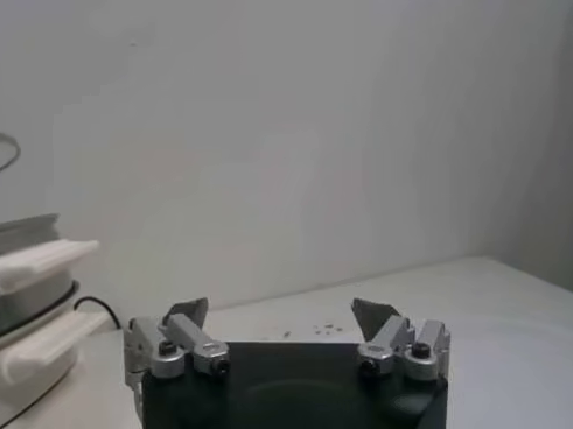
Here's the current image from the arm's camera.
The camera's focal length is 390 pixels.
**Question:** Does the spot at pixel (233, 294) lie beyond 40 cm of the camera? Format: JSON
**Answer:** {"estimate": true}

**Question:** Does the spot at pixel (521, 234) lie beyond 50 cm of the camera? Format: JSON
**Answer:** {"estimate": true}

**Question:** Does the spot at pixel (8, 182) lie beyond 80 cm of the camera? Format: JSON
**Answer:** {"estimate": false}

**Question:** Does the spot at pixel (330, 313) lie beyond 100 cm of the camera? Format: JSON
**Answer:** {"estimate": false}

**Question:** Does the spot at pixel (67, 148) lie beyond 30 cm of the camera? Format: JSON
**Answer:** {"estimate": true}

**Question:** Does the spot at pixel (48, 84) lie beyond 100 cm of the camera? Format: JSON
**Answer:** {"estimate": false}

